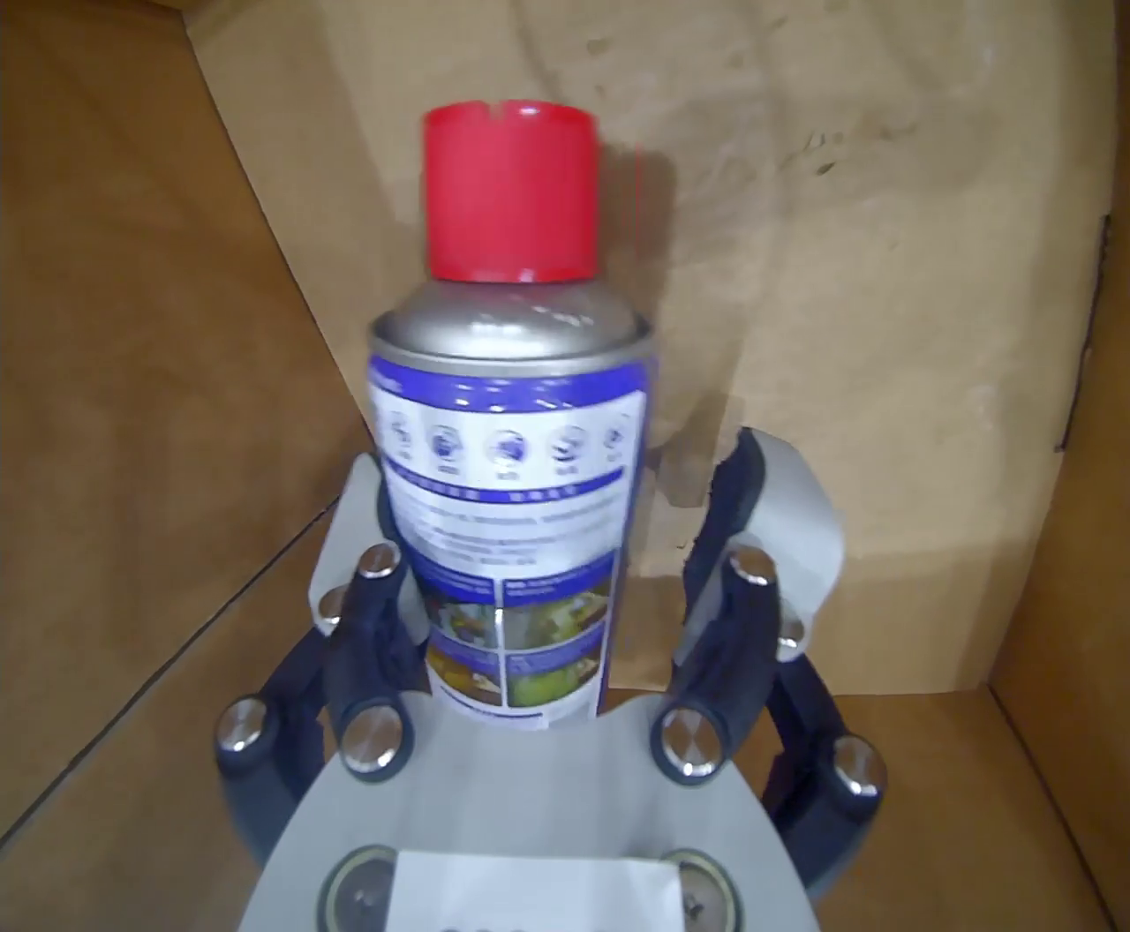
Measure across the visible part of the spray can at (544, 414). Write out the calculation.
Real size ≈ 4.9 cm
Opposite edges: (375, 410), (645, 417)
Size in pixels = √((645 - 375)² + (417 - 410)²) = 270 px
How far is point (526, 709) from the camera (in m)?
0.102
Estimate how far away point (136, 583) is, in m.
0.082
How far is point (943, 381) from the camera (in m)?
0.107
